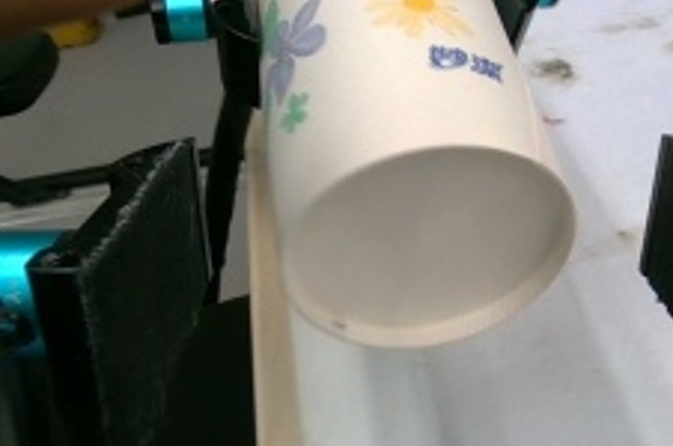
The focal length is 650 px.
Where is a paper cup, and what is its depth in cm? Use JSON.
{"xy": [421, 197], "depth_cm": 10.7}
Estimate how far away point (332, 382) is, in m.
0.233
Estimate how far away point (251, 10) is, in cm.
15.2
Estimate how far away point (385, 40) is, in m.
0.115
